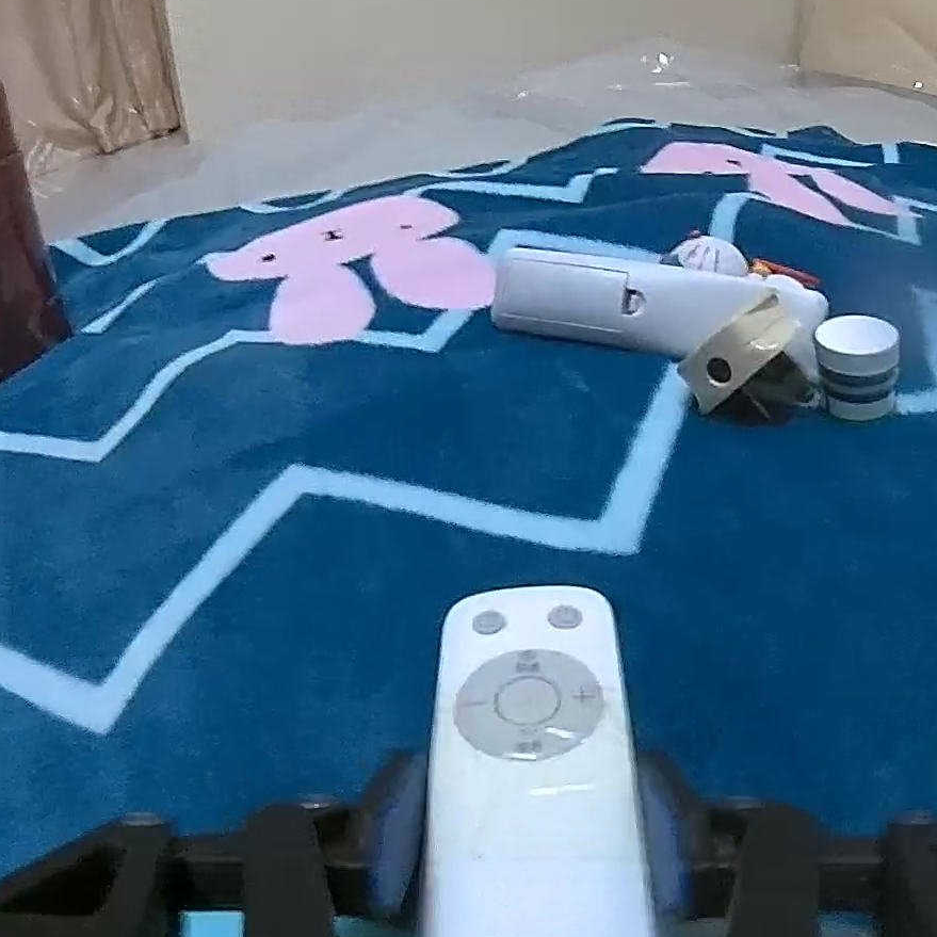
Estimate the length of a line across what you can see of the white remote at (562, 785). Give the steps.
Physical size: about 3.7 cm
Opposite edges: (429, 785), (635, 785)
Apparent size = 635 - 429 = 206 px
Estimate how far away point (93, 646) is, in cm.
20.8
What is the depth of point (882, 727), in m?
0.17
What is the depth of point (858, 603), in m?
0.20
